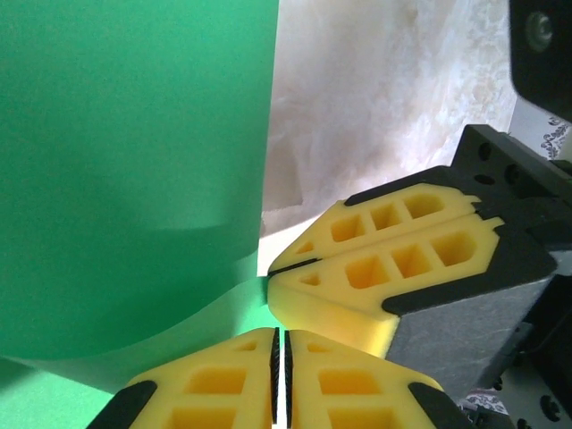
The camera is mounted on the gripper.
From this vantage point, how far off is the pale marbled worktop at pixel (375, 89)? approximately 17.0 cm
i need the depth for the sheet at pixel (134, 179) approximately 8.9 cm
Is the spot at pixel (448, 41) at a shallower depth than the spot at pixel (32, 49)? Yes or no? no
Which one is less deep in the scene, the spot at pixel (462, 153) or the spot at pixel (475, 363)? the spot at pixel (475, 363)
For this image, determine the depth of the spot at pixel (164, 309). approximately 10.6 cm
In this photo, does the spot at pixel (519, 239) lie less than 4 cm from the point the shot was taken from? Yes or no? no
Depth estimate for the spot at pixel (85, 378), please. approximately 9.1 cm
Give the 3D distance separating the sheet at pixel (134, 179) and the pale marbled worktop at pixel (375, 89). approximately 12.8 cm
